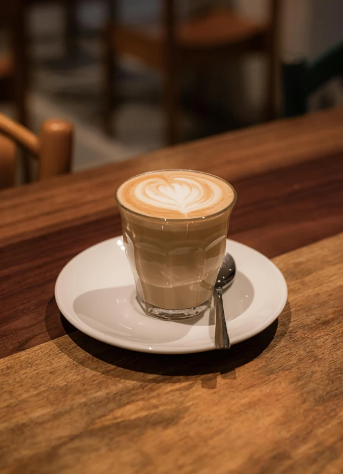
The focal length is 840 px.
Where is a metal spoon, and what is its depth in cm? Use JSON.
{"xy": [220, 286], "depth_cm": 60.2}
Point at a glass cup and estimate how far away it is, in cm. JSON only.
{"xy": [174, 259], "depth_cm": 56.4}
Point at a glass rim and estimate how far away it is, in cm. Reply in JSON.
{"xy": [176, 219], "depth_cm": 54.1}
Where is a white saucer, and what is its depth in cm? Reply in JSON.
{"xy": [128, 324], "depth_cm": 56.3}
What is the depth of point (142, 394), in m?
0.52
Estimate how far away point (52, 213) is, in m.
0.74
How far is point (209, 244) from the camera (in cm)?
56.5
